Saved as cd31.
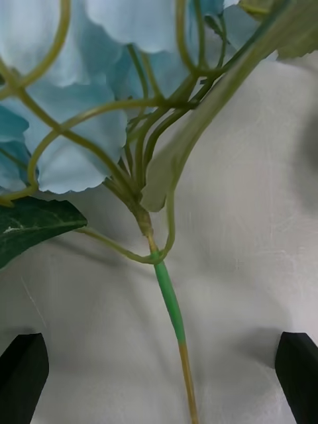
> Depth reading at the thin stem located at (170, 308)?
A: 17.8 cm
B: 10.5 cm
B
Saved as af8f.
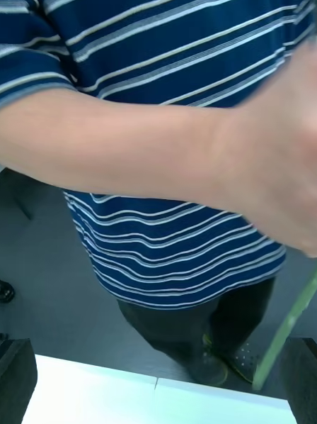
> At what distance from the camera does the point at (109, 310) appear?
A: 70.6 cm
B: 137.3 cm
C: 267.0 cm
B
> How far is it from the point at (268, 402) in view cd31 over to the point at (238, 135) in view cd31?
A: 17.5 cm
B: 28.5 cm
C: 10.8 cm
C
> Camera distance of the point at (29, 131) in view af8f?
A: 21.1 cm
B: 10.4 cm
A
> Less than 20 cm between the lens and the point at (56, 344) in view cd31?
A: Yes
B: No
A
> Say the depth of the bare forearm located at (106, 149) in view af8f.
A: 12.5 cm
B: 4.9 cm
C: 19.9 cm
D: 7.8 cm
C
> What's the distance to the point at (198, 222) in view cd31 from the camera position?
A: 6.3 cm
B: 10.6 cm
B
